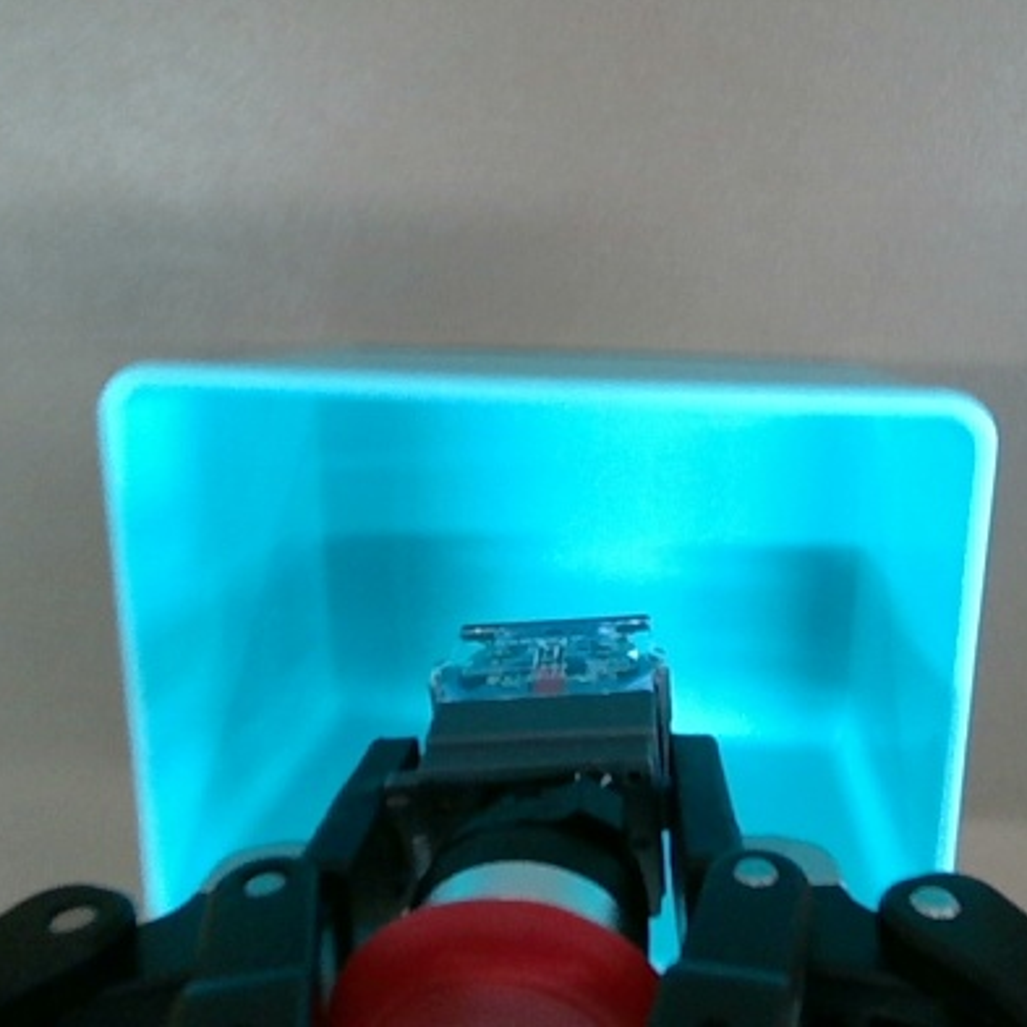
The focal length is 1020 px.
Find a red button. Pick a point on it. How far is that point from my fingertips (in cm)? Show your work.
Where the fingertips would meet: at (543, 794), depth ≈ 16.4 cm
Red button: at (482, 976), depth ≈ 9.8 cm
Forward = object depth - fingertip depth = 9.8 - 16.4 = -6.6 cm
Right of the fingertips ≈ -0.2 cm
Down from the fingertips ≈ -0.7 cm
Straight-line distance = √(forward² + right² + down²) = √((-6.6)² + (-0.2)² + (-0.7)²) = 6.6 cm
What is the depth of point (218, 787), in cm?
20.0
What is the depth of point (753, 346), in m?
0.221
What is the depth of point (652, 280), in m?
0.221
